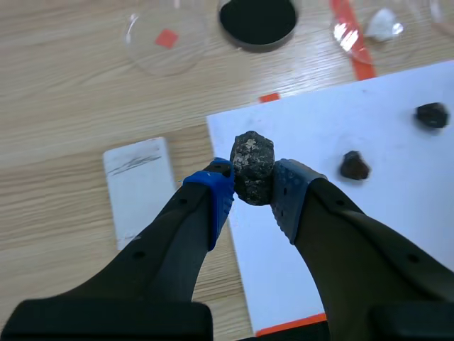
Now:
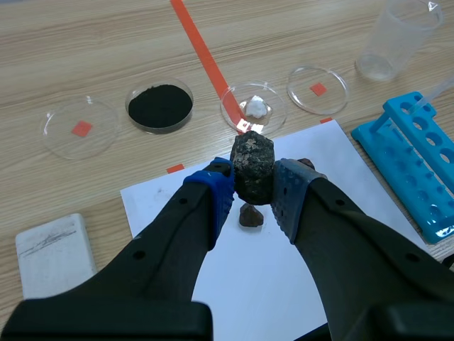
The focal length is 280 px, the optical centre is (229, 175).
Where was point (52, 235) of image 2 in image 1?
[138, 157]
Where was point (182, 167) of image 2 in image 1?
[277, 97]
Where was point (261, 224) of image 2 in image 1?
[364, 177]
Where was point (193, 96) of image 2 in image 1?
[298, 6]
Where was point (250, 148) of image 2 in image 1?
moved
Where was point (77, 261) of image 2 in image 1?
[162, 188]
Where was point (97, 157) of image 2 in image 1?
[183, 74]
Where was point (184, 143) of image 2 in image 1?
[282, 67]
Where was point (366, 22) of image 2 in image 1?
out of view
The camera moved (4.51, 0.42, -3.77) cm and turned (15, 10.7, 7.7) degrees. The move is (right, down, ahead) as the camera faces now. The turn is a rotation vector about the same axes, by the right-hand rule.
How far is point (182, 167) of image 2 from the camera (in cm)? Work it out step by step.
In image 1: (277, 97)
Lens distortion: small
Without the rotation = (277, 97) rotated by (-15, -10.7, -7.7) degrees = (218, 171)
Shift in x = 218 - 182 = 36 px
Pixels from centre = 218 - 229 = -11 px
Depth = (focal length * move right - pixels from centre * move ahead) / shift = (280 * 4.51 - (-11) * (-3.77)) / 36 = (1262.8 - 41.47) / 36 = 1221.33 / 36 = 33.9 cm
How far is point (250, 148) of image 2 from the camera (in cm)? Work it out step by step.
In image 1: it moved, so can't triangulate
Estimated depth ~ 14.0 cm
